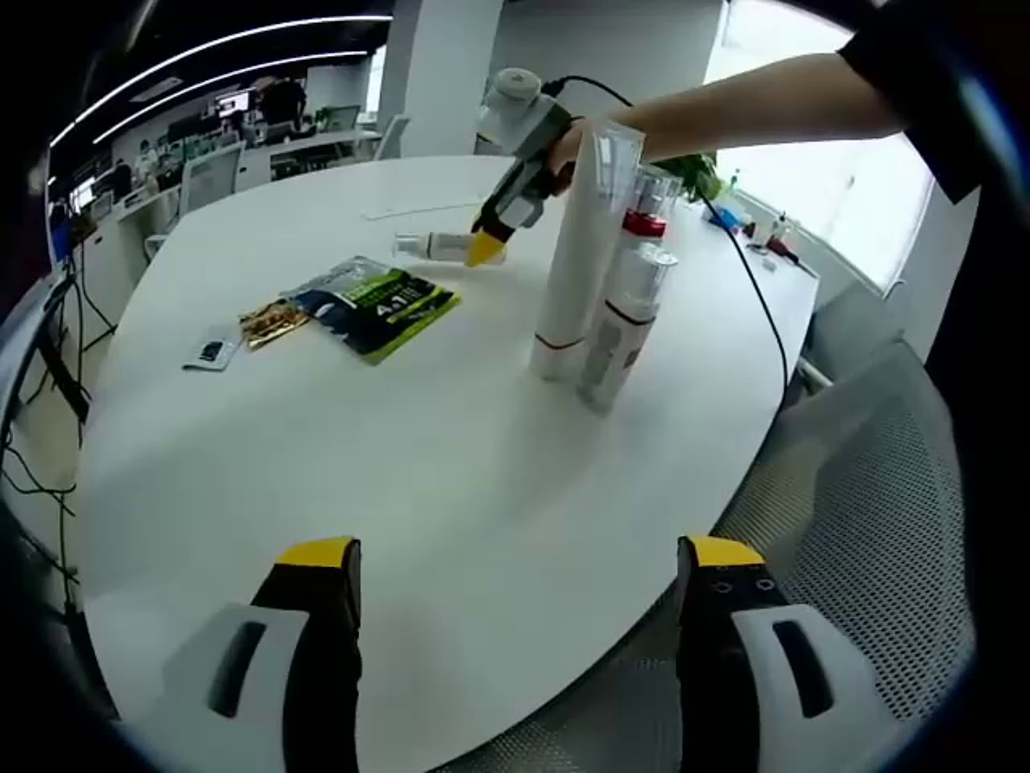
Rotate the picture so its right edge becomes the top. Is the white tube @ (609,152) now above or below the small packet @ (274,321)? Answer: above
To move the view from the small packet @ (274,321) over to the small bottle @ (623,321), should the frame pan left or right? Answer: right
